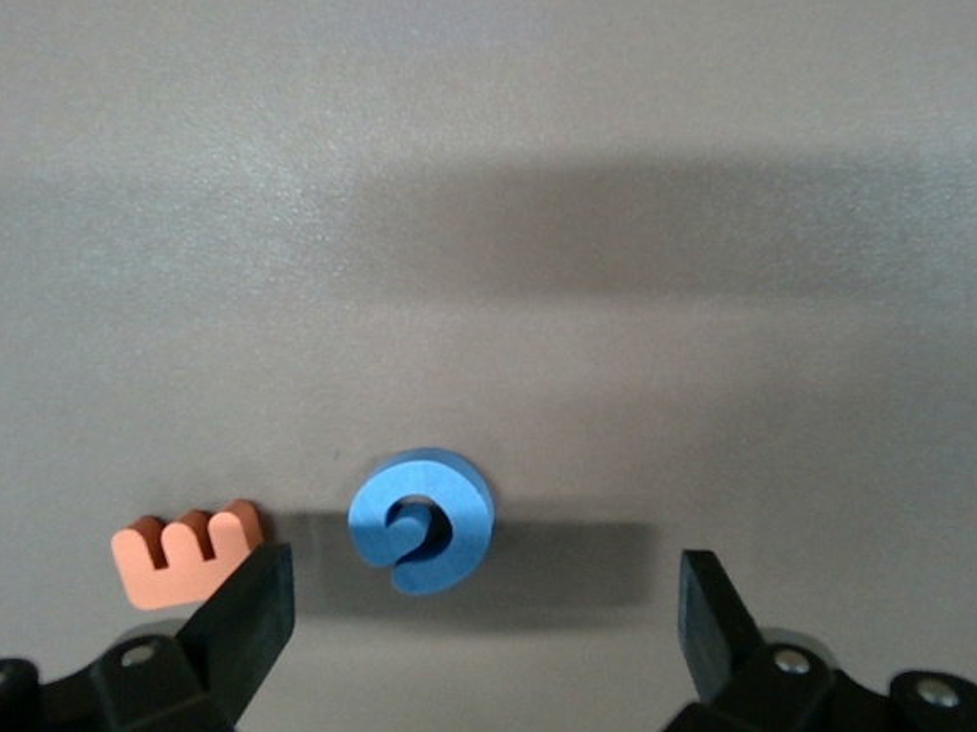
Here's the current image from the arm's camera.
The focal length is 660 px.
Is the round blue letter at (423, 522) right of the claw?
No
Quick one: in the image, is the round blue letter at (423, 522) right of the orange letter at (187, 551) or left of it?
Right
